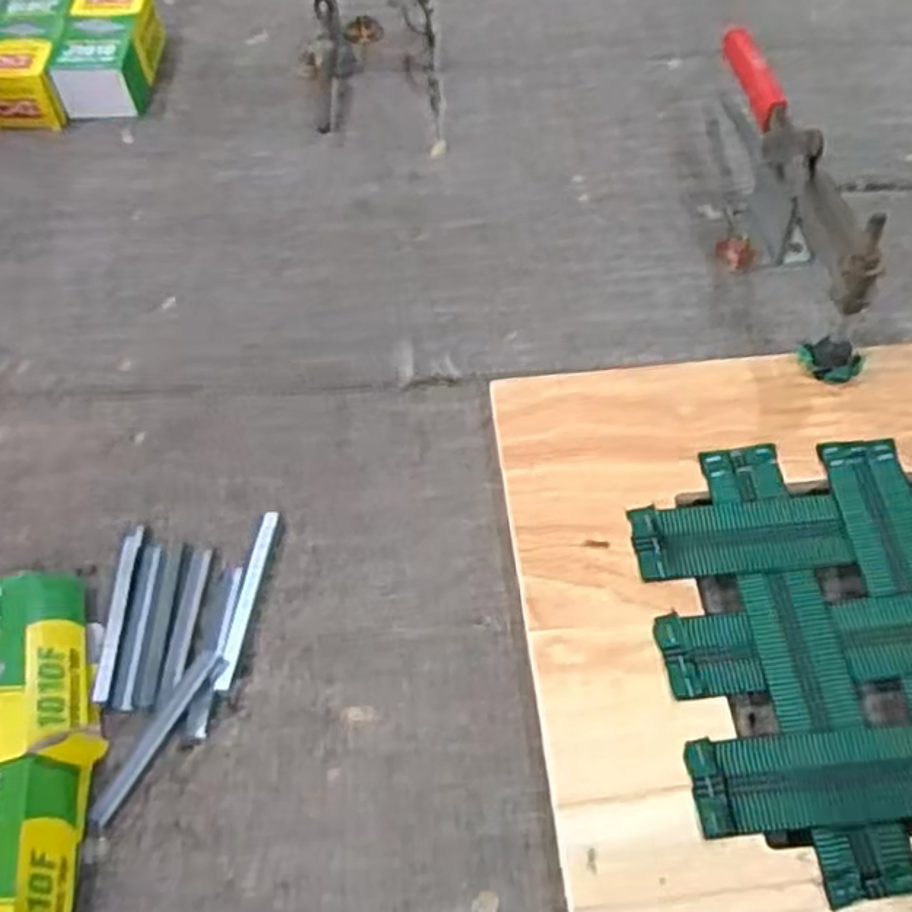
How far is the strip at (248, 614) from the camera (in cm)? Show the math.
Edge pixels: (274, 511), (220, 694)
True size ≈ 11.2 cm
Size in the image = sqrt((274 - 220)^2 + (694 - 511)^2) = 191 px
Focal length ≈ 950 px
Depth = focal length * true size / size in the image = 950 * 11.2 / 191 = 55.7 cm
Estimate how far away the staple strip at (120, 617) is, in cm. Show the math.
Edge pixels: (139, 525), (97, 706)
True size ≈ 10.7 cm
Size in the image = sqrt((139 - 97)^2 + (706 - 525)^2) = 186 px
Depth = focal length * true size / size in the image = 950 * 10.7 / 186 = 54.7 cm
